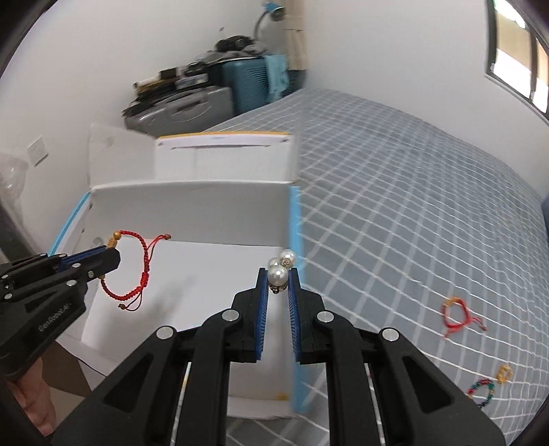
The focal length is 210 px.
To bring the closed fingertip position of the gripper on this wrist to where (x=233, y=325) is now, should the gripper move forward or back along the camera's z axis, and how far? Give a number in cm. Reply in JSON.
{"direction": "back", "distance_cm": 6.0}

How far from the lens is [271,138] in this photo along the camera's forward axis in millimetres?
449

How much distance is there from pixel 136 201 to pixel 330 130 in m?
0.67

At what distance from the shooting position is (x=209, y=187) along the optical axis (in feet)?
0.81

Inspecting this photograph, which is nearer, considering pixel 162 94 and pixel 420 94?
pixel 162 94

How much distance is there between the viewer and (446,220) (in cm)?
39.2

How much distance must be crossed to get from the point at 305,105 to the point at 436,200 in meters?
0.72

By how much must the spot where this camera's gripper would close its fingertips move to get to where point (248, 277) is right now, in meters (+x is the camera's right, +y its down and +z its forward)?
(-0.045, 0.039, 0.160)

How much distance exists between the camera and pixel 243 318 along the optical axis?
0.245 ft

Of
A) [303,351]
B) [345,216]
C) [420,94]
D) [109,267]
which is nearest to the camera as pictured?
[303,351]

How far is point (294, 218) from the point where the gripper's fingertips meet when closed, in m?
0.09

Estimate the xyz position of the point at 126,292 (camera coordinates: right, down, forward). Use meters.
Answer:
(-0.240, 0.108, 0.252)

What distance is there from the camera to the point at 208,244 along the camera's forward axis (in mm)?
325

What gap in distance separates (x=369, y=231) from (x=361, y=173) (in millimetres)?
217

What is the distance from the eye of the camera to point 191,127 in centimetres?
71.8

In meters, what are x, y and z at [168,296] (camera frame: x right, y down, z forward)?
(-0.158, 0.105, 0.258)

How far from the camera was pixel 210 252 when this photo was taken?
31.4 centimetres

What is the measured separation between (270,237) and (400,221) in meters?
0.27

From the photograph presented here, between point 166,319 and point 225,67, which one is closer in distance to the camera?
point 166,319

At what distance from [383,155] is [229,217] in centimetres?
54.9

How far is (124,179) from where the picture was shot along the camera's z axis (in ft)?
1.10

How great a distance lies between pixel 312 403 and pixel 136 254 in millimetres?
348

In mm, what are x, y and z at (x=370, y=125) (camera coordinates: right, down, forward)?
(369, -397, 739)

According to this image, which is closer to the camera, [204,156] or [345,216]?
[345,216]

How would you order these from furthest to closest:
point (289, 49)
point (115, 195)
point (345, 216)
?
1. point (289, 49)
2. point (345, 216)
3. point (115, 195)

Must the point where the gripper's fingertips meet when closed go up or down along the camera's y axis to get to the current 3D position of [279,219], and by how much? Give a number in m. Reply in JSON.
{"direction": "up", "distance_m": 0.042}

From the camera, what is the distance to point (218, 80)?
0.79 meters
